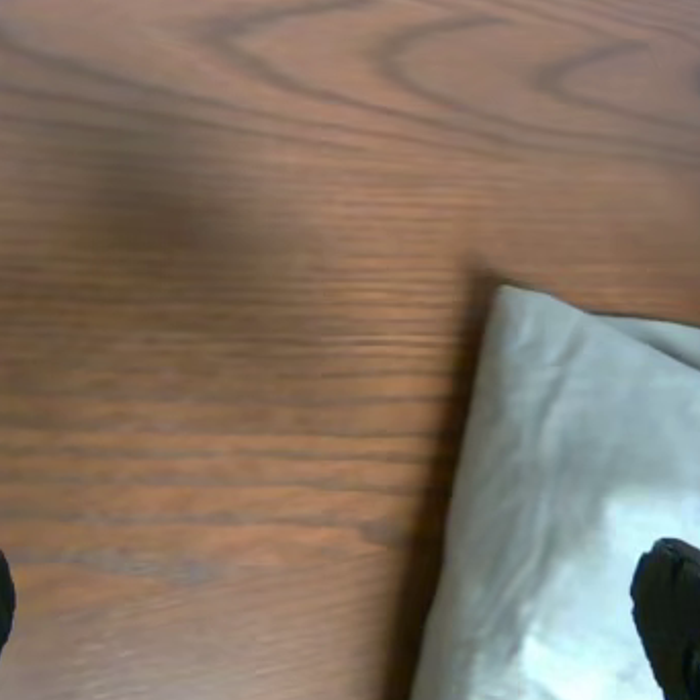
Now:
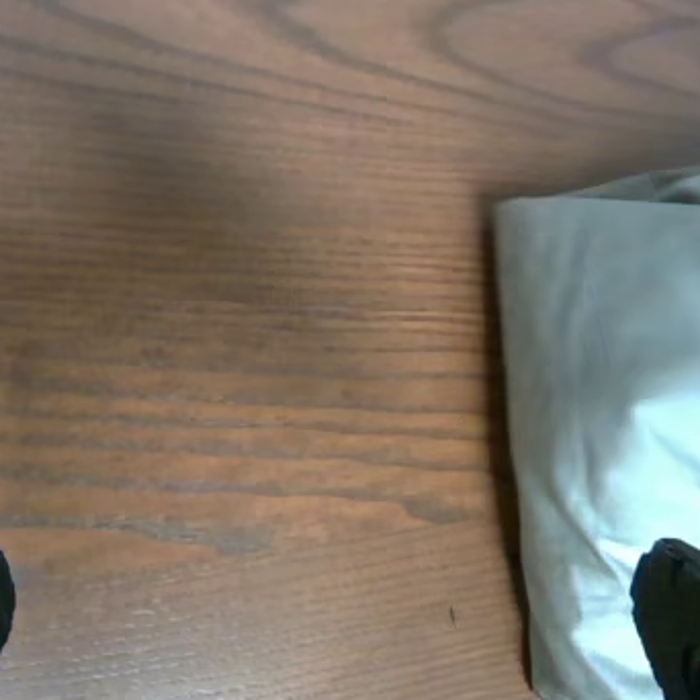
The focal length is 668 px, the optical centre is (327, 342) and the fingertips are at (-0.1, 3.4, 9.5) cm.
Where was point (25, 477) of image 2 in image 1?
out of view
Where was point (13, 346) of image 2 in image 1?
out of view
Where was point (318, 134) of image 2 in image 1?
[271, 163]
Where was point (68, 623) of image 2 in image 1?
[17, 660]
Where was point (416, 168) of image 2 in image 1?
[369, 194]
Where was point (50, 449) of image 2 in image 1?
out of view
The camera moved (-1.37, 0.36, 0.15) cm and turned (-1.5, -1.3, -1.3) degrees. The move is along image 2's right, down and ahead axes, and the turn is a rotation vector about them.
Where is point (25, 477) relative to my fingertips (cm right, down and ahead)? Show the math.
Match in image 1: out of view, so can't triangulate
Depth by eye ≈ 23.4 cm
Right of the camera = (x - centre x) * depth / focal length = (25 - 327) * 23.4 / 668 = -10.6 cm
Down from the camera = (y - centre y) * depth / focal length = (477 - 342) * 23.4 / 668 = 4.7 cm
Offset = (right, down, depth) - fingertips = (-10.6, 4.7, 23.4) - (-0.1, 3.4, 9.5) = (-10.5, 1.3, 13.9) cm
Would closing now pinch that exact spot? no
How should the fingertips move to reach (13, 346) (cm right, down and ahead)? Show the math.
Match in image 1: out of view, so can't triangulate
Depth by eye ≈ 24.4 cm
Right of the camera = (x - centre x) * depth / focal length = (13 - 327) * 24.4 / 668 = -11.5 cm
Down from the camera = (y - centre y) * depth / focal length = (346 - 342) * 24.4 / 668 = 0.1 cm
Offset = (right, down, depth) - fingertips = (-11.5, 0.1, 24.4) - (-0.1, 3.4, 9.5) = (-11.4, -3.3, 14.9) cm
Would closing now pinch that exact spot? no
